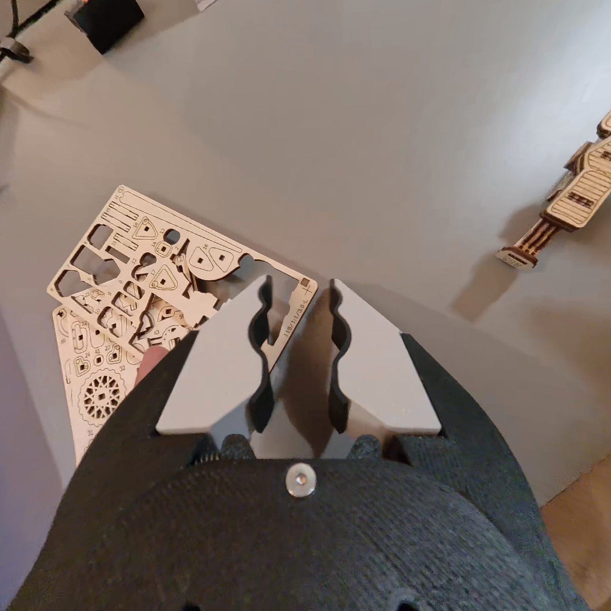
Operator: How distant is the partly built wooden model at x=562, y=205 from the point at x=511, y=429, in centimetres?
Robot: About 10.5 centimetres apart.
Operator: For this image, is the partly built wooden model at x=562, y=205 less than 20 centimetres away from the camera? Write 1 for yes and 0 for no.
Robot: 1
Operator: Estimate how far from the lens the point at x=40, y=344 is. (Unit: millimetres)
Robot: 184 millimetres or so.
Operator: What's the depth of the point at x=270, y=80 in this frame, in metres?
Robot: 0.200 metres, roughly.
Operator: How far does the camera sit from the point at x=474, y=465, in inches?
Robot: I'd say 2.2 inches.
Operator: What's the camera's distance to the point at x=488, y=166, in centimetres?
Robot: 15.5 centimetres, roughly.
